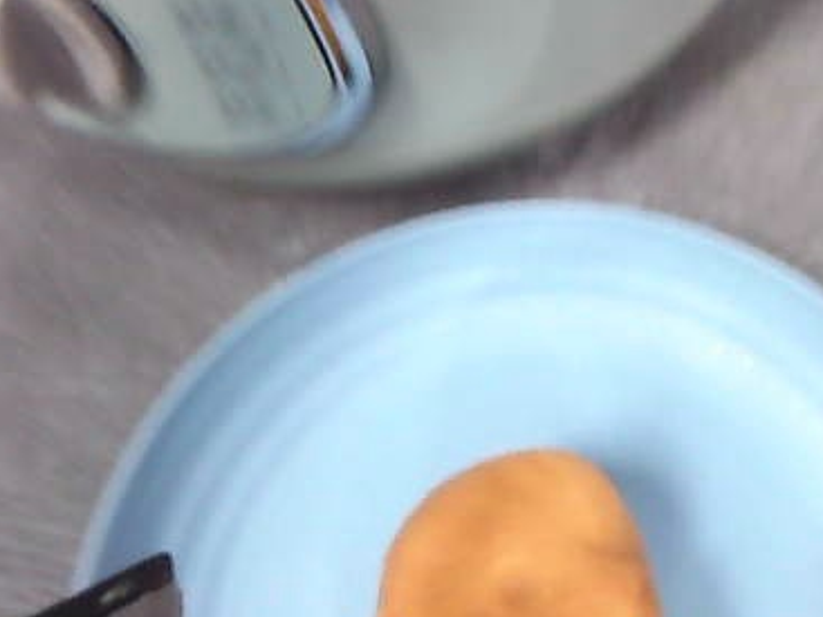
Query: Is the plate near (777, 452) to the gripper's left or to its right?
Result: That's right.
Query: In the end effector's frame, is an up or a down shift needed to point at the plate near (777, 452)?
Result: Shift down.
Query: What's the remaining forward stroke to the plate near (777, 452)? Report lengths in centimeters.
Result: 10.3cm or so.
